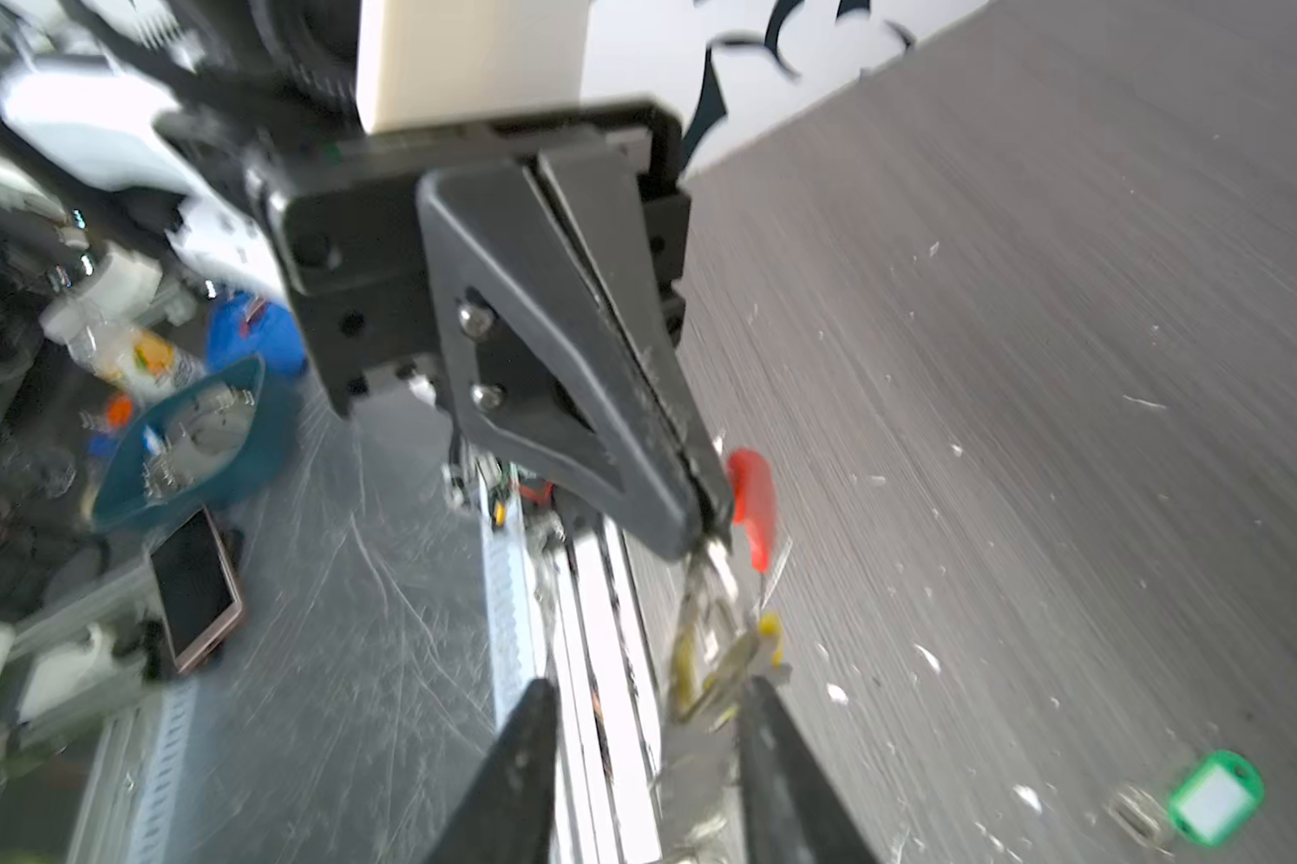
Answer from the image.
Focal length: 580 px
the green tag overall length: 5 cm
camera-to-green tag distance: 28 cm
